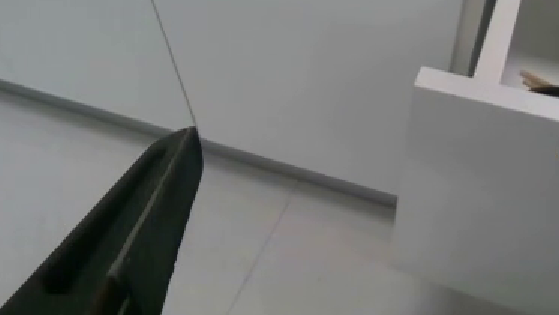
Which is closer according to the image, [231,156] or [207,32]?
[207,32]

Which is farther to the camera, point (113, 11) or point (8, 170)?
point (8, 170)

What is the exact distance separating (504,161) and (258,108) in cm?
48.2

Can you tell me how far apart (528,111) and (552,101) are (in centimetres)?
1.6

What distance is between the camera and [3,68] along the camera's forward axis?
3.024 ft

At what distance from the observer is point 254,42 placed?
61.7 cm

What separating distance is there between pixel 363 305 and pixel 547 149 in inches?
21.28

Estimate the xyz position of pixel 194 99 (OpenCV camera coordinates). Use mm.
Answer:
(-124, -86, 757)

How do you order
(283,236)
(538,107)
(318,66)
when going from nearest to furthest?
(538,107) → (318,66) → (283,236)

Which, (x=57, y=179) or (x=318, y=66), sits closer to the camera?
(x=318, y=66)

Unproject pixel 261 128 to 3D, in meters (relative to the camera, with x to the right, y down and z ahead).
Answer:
(-0.023, -0.043, 0.737)

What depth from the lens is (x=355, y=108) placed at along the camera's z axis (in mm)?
623

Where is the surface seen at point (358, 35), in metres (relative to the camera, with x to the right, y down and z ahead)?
(0.090, -0.136, 0.539)

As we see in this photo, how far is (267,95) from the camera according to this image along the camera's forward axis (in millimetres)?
677

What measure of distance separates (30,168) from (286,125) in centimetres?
52.1

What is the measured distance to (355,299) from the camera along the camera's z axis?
2.402ft

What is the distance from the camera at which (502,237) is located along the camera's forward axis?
0.995 feet

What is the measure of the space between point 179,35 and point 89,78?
9.51 inches

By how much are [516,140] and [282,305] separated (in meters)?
0.566

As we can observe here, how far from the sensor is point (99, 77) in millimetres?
815

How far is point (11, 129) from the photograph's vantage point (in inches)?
40.04

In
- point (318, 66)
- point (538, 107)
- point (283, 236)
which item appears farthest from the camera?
point (283, 236)

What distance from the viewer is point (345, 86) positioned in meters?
0.602
